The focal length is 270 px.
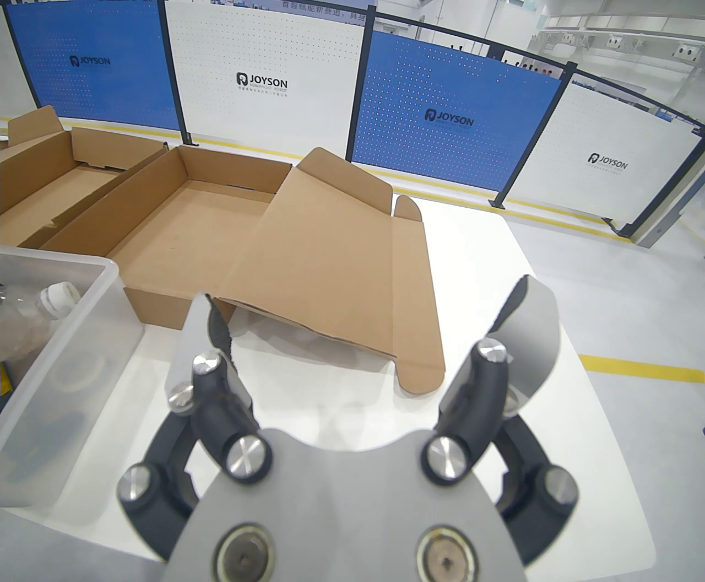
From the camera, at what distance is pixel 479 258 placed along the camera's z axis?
47.8cm

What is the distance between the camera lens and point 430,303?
1.249 ft

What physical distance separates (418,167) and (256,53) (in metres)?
1.555

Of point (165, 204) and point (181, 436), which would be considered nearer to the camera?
point (181, 436)

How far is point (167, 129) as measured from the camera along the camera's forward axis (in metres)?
2.325

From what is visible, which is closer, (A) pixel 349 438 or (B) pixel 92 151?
(A) pixel 349 438

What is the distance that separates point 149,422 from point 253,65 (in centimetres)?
251.5

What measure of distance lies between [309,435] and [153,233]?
1.215 ft

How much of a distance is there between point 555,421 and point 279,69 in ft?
8.319

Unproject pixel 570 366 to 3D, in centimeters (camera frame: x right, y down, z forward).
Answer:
(30.0, 11.8, 34.8)

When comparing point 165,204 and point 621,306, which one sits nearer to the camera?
point 165,204

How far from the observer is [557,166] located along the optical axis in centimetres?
217.7

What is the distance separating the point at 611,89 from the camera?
1813 mm

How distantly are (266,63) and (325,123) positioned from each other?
0.602 metres

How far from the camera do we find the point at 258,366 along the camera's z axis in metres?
0.285

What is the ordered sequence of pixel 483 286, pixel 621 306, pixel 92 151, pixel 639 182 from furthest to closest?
pixel 639 182 > pixel 621 306 > pixel 92 151 > pixel 483 286

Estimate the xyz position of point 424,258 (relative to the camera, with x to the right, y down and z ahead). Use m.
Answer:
(0.123, -0.036, 0.446)

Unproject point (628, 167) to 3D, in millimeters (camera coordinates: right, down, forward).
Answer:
(2366, -958, 2074)

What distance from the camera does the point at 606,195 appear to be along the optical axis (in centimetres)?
227.7

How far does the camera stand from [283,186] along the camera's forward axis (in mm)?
412

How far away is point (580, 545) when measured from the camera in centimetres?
21.2

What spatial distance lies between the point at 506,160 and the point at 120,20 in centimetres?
325.1

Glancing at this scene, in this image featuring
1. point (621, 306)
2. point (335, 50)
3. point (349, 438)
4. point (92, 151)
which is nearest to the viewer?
point (349, 438)
